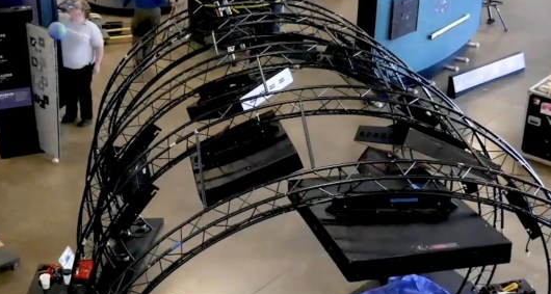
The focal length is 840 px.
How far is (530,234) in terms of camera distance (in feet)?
21.0

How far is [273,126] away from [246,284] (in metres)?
1.87

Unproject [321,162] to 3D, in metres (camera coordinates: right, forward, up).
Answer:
(0.53, 9.72, -0.18)

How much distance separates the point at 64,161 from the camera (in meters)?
9.56

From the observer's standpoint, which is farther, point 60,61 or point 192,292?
point 60,61

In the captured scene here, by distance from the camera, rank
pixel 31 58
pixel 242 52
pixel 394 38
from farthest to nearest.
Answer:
pixel 394 38
pixel 31 58
pixel 242 52

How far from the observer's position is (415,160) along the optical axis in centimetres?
553

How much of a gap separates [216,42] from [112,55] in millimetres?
5817

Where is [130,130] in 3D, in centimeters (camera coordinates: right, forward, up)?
(-172, 1003, 20)

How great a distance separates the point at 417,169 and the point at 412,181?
22 cm

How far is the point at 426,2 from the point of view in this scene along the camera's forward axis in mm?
11157

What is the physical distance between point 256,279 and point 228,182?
82.5 inches

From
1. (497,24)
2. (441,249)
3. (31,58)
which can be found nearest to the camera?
(441,249)

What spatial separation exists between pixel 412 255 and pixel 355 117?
5297 millimetres

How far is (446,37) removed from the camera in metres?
11.9

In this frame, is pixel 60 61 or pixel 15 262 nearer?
pixel 15 262

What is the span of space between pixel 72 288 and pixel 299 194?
2119 millimetres

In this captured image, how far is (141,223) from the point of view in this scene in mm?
7811

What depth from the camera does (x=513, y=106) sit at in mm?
11100

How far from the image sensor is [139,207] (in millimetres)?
6242

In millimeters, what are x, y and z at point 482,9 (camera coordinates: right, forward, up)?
(3604, 14583, 2385)

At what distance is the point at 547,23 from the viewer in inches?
548

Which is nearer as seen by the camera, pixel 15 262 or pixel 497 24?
pixel 15 262
